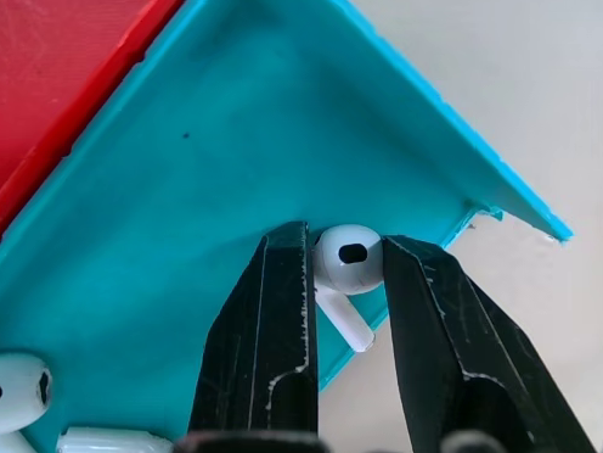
Estimate the true distance between the spot at (164, 313) and the spot at (181, 4). In inches, please. -> 2.7
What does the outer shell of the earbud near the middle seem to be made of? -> It seems to be made of smooth, hard plastic.
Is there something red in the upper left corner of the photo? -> Yes, there is something red in the upper left corner.
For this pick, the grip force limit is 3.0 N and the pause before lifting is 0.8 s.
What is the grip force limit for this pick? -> 3.0 N
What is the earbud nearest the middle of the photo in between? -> It is between the two black gripper fingers.
